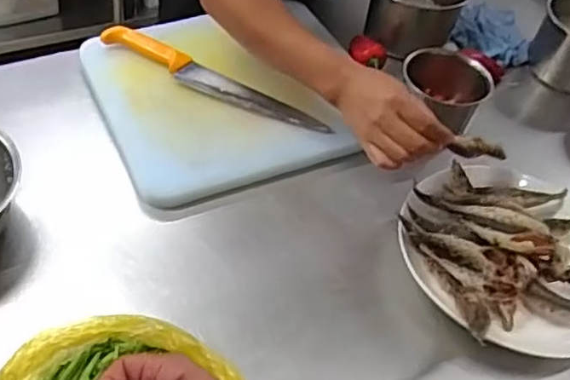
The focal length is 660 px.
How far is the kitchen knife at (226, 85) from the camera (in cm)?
95.3
